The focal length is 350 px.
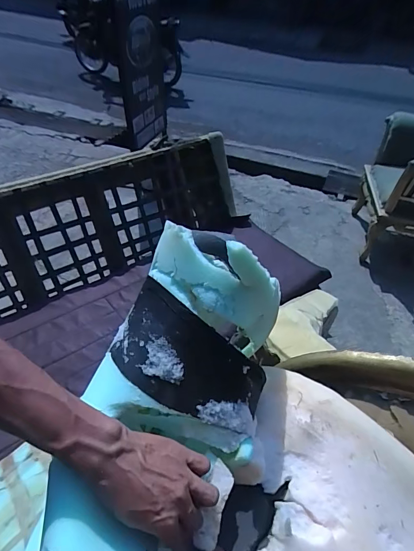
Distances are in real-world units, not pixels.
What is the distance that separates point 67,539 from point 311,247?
2167mm

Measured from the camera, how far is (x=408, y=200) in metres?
1.932

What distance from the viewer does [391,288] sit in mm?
2019

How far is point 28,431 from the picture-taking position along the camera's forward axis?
312mm

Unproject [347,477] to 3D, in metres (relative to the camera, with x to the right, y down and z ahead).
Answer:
(0.180, 0.259, 0.444)

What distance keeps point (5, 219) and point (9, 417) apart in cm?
133.7

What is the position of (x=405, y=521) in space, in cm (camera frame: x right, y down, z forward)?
(25.3, 31.4, 44.2)

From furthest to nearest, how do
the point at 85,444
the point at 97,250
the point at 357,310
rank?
the point at 357,310 → the point at 97,250 → the point at 85,444

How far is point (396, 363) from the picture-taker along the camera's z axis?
53.4 cm

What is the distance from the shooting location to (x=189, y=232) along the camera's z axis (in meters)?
0.427

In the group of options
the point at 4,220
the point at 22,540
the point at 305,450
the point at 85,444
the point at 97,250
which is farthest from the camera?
the point at 97,250

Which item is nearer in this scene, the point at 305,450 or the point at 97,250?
the point at 305,450

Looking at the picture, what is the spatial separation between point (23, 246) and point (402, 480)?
1529 mm

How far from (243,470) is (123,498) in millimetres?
158

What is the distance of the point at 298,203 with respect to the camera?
2.663 m

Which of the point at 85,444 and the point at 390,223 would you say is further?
the point at 390,223

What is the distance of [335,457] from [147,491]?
25.5 centimetres

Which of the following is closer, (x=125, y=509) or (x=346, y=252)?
(x=125, y=509)

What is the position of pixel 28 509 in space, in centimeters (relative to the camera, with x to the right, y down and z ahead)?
(-37.3, 49.1, 71.9)

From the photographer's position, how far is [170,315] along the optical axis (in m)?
0.413

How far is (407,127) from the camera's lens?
2.231 meters

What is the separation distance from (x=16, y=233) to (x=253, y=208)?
1650 mm

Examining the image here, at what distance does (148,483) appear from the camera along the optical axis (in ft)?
1.108
